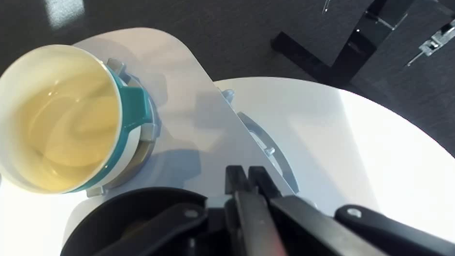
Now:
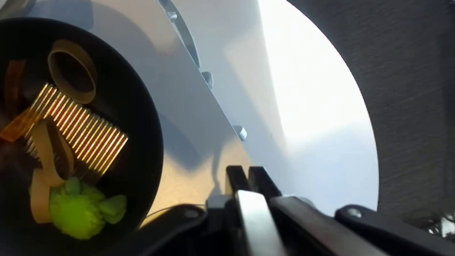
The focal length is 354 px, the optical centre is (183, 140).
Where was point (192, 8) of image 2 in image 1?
[277, 118]
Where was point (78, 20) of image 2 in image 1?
[187, 167]
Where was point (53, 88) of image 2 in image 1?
hidden
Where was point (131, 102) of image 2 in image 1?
hidden
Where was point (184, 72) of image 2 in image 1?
hidden
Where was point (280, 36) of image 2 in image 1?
[373, 138]
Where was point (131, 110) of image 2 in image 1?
out of view
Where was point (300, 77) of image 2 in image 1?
[403, 178]
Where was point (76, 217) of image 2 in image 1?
out of view
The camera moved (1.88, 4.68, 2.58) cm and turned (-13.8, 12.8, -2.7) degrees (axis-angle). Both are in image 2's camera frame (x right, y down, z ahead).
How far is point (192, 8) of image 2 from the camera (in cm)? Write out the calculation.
In image 1: (277, 118)
Lens distortion: small
Without the rotation = (277, 118) rotated by (13.8, -12.8, 2.7) degrees = (201, 34)
Shift in y = 34 − 8 = 26 px
Pixels from centre = 34 − 140 = -106 px
Depth = (focal length × move down − pixels from centre × move ahead) / shift = (354 × 4.68 − (-106) × 2.58) / 26 = (1656.72 − (-273.48)) / 26 = 1930.2 / 26 = 74.2 cm
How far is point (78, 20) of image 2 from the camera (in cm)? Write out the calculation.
In image 1: (187, 167)
Lens distortion: small
Without the rotation = (187, 167) rotated by (13.8, -12.8, 2.7) degrees = (107, 79)
Shift in y = 79 − 20 = 59 px
Pixels from centre = 79 − 140 = -61 px
Depth = (focal length × move down − pixels from centre × move ahead) / shift = (354 × 4.68 − (-61) × 2.58) / 59 = (1656.72 − (-157.38)) / 59 = 1814.1 / 59 = 30.7 cm
